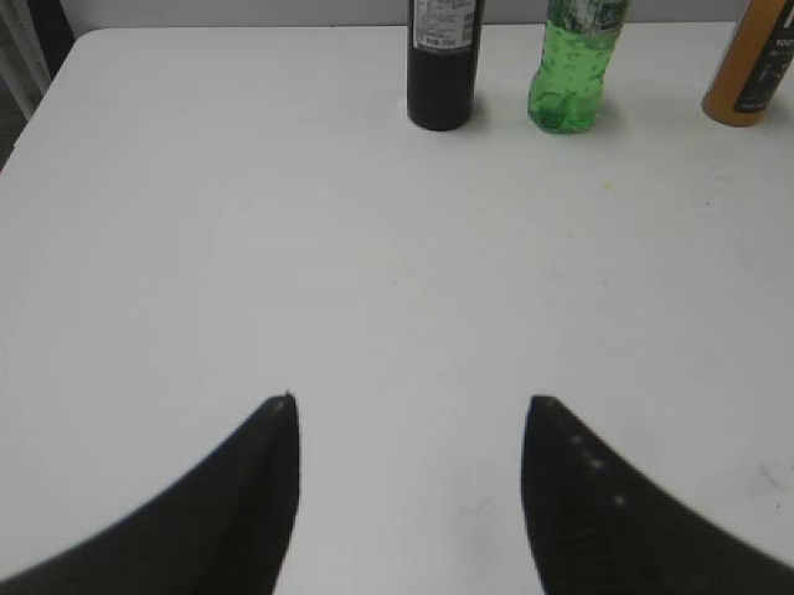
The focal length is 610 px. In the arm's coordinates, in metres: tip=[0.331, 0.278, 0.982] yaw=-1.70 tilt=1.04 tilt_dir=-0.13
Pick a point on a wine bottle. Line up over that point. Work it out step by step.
Wine bottle: pixel (444, 27)
Spot straight below the gripper: below the picture
Offset right in the picture ≈ 0.031 m
Offset up in the picture ≈ 0.386 m
Picture right, in the arm's axes = (cos(yaw), sin(yaw)) = (cos(-1.70), sin(-1.70)) = (-0.129, -0.992)
Picture up, in the arm's axes = (-sin(yaw), cos(yaw)) = (0.992, -0.129)
Move = offset right * picture right + offset up * picture up = 0.031 * (-0.129, -0.992) + 0.386 * (0.992, -0.129) = (0.379, -0.081) m
Goal = tip + move = (0.331, 0.278) + (0.379, -0.081) = (0.710, 0.197) m
Length of the move = sqrt(0.379^2 + (-0.081)^2) = 0.388 m
Lined up already (within 0.02 m)? 0.388 >= 0.02, so no
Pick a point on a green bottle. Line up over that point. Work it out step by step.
Green bottle: pixel (583, 27)
Spot straight below the gripper: below the picture
Offset right in the picture ≈ 0.135 m
Offset up in the picture ≈ 0.386 m
Picture right, in the arm's axes = (cos(yaw), sin(yaw)) = (cos(-1.70), sin(-1.70)) = (-0.129, -0.992)
Picture up, in the arm's axes = (-sin(yaw), cos(yaw)) = (0.992, -0.129)
Move = offset right * picture right + offset up * picture up = 0.135 * (-0.129, -0.992) + 0.386 * (0.992, -0.129) = (0.365, -0.184) m
Goal = tip + move = (0.331, 0.278) + (0.365, -0.184) = (0.696, 0.094) m
Length of the move = sqrt(0.365^2 + (-0.184)^2) = 0.409 m
Lined up already (within 0.02 m)? 0.409 >= 0.02, so no
